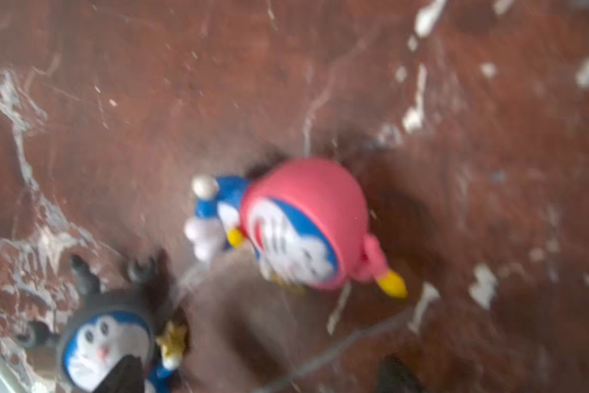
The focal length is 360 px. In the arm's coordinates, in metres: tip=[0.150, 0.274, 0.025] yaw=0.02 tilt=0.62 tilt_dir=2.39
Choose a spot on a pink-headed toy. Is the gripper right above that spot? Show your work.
Pink-headed toy: at (297, 211)
Where the gripper would land: (275, 341)
Error right in the picture ≈ 0.017 m
Error up in the picture ≈ 0.043 m
Picture right, in the arm's axes = (cos(yaw), sin(yaw)) = (cos(0.02), sin(0.02)) = (1.000, 0.020)
Picture up, in the arm's axes = (-sin(yaw), cos(yaw)) = (-0.020, 1.000)
Move = error right × picture right + error up × picture up = 0.017 × (1.000, 0.020) + 0.043 × (-0.020, 1.000) = (0.016, 0.043) m
Target = tip + move = (0.150, 0.274) + (0.016, 0.043) = (0.166, 0.317) m
Length of the move = √(0.016² + 0.043²) = 0.046 m
Lined up (within 0.02 m)? 0.046 ≥ 0.02, so no
